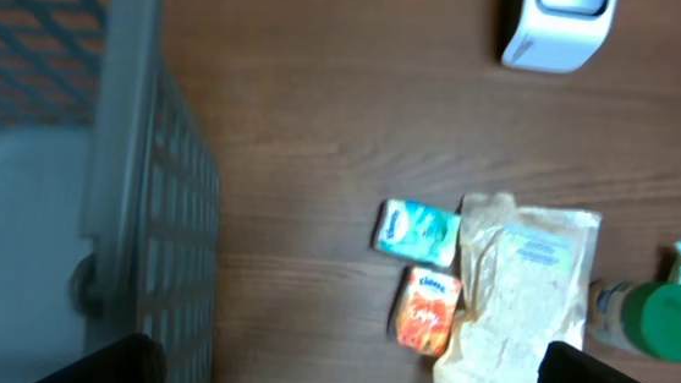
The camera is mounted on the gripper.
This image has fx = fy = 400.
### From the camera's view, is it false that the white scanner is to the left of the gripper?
Yes.

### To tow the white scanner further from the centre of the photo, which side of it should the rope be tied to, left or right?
Right.

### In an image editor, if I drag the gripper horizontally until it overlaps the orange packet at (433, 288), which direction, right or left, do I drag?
Right.

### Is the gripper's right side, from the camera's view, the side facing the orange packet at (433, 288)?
Yes.

